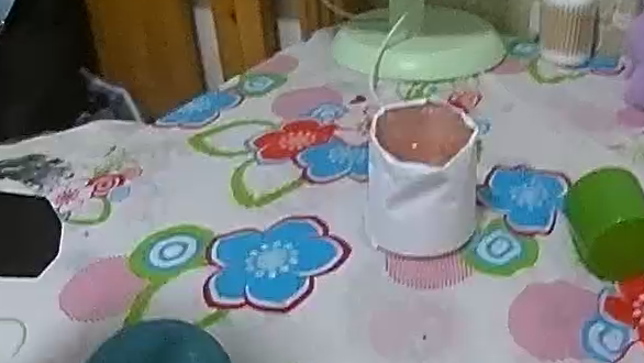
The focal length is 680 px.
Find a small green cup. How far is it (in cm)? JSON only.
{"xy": [619, 239], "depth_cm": 35.5}
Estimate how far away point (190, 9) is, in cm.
93.0
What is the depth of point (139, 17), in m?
0.970
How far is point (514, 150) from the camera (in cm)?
49.6
